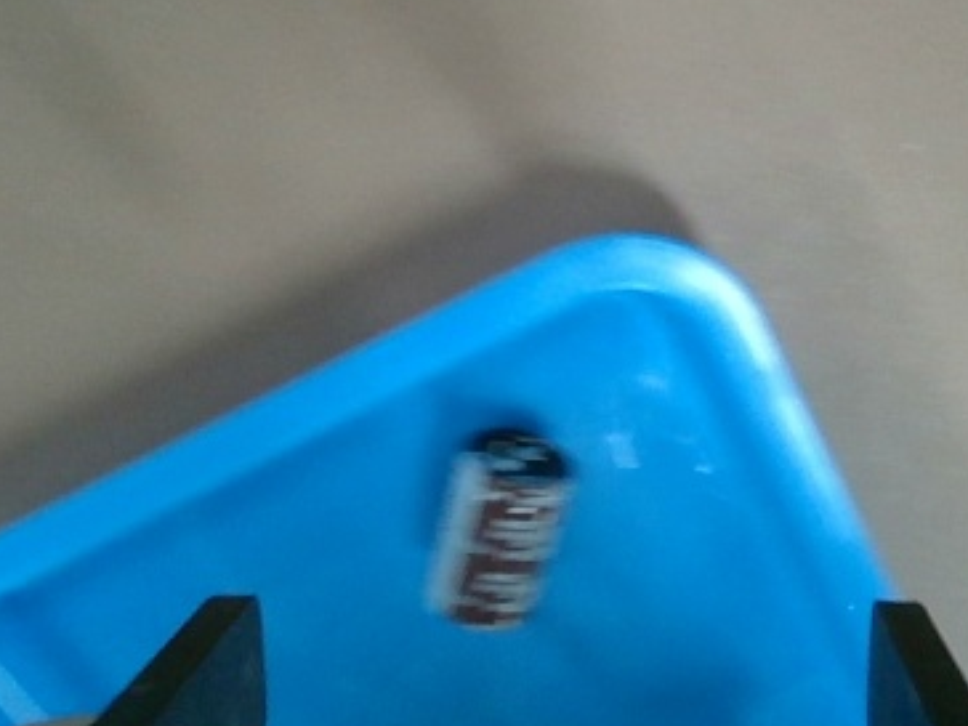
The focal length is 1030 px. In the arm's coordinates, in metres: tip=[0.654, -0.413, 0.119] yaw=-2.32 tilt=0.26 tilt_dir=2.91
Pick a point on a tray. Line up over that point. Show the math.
Tray: pixel (650, 269)
Spot straight below the gripper: (531, 358)
Error right in the image ≈ 0.027 m
Error up in the image ≈ 0.034 m
Image right, in the arm's axes = (cos(yaw), sin(yaw)) = (cos(-2.32), sin(-2.32)) = (-0.681, -0.732)
Image up, in the arm's axes = (-sin(yaw), cos(yaw)) = (0.732, -0.681)
Move = error right * image right + error up * image up = 0.027 * (-0.681, -0.732) + 0.034 * (0.732, -0.681) = (0.007, -0.043) m
New position = tip + move = (0.654, -0.413) + (0.007, -0.043) = (0.661, -0.456) m
Length of the move = sqrt(0.007^2 + (-0.043)^2) = 0.044 m
Lined up before the move (within 0.02 m)? 0.044 >= 0.02, so no
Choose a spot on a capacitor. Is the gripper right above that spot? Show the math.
Capacitor: pixel (498, 530)
Spot straight below the gripper: (531, 358)
Error right in the image ≈ -0.012 m
Error up in the image ≈ -0.034 m
Image right, in the arm's axes = (cos(yaw), sin(yaw)) = (cos(-2.32), sin(-2.32)) = (-0.681, -0.732)
Image up, in the arm's axes = (-sin(yaw), cos(yaw)) = (0.732, -0.681)
Move = error right * image right + error up * image up = -0.012 * (-0.681, -0.732) + (-0.034) * (0.732, -0.681) = (-0.017, 0.032) m
New position = tip + move = (0.654, -0.413) + (-0.017, 0.032) = (0.637, -0.381) m
Length of the move = sqrt((-0.017)^2 + 0.032^2) = 0.036 m
Lined up (within 0.02 m)? 0.036 >= 0.02, so no
